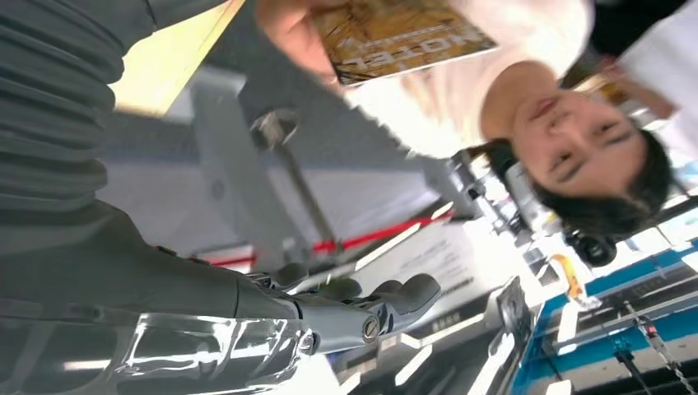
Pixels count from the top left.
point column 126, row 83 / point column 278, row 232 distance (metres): 1.0
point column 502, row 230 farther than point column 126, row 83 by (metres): 1.4
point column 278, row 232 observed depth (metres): 1.5
